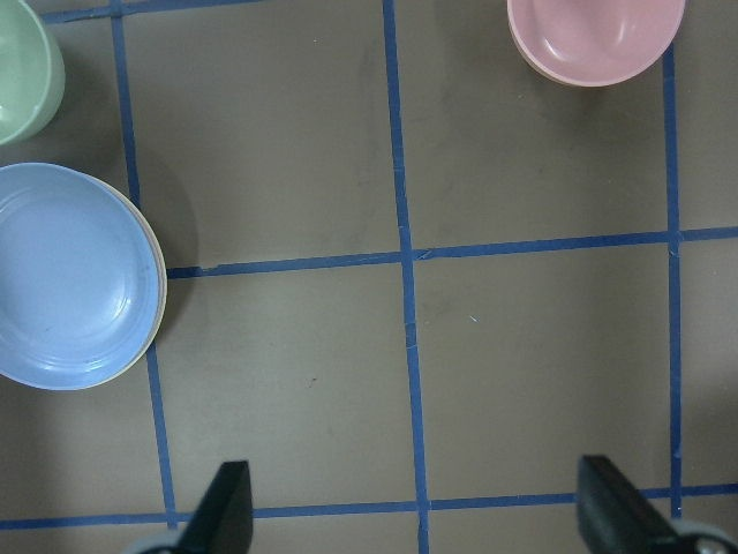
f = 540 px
How far forward, along the gripper's axis, is the pink plate near 585,43 from the tips of the jaws in cm?

32.5 cm more.

Tell me the sideways distance I'd have to cover to line up with the pink plate near 585,43. In cm, please.

Something like 17.0 cm right.

How far left/right, up/down and in/out from the fingertips is the blue plate near 83,279 in cm?

Go 28.3 cm left, 1.7 cm up and 34.6 cm forward.

Need the vertical delta between the gripper's pointing axis and the pink plate near 585,43 in gripper coordinates. In cm, please.

I'd say 22.3 cm up.

